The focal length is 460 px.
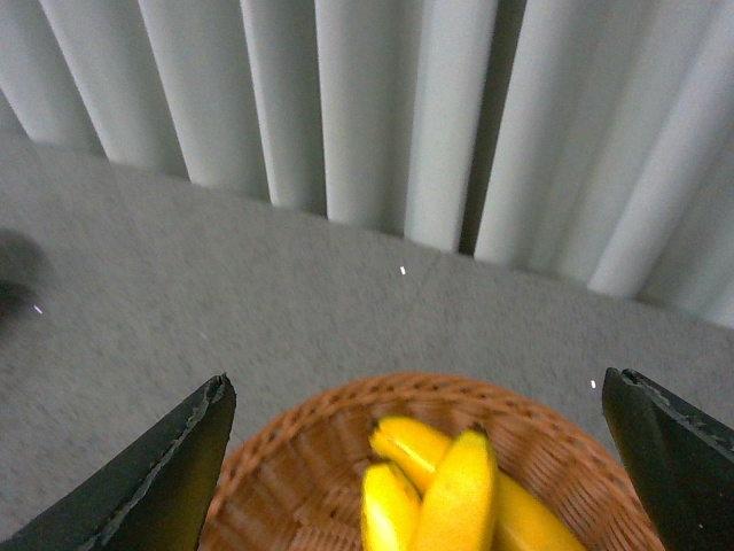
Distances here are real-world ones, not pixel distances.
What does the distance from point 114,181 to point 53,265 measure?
0.537 feet

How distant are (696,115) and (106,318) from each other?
0.501 meters

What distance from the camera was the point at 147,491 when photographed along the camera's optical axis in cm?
6.8

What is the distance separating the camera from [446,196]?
453mm

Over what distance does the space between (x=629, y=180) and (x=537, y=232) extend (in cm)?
9.7

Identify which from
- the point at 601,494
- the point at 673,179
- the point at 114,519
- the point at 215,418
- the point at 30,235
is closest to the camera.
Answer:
the point at 114,519

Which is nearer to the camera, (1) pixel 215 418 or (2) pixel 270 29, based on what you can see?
(1) pixel 215 418

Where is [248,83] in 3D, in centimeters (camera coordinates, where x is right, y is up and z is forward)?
(-12.9, 21.4, 49.1)

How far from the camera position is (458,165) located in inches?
16.69

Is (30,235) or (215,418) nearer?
(215,418)

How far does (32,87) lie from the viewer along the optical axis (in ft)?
1.920

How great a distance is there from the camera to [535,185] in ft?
1.363

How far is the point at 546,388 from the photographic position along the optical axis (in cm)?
35.8

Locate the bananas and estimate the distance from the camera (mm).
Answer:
(453, 499), 217 mm

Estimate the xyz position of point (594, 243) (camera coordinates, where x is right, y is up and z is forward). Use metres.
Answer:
(0.217, 0.035, 0.433)

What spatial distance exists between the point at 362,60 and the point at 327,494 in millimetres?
354

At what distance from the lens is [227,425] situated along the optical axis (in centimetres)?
9.7

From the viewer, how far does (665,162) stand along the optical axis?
350 millimetres
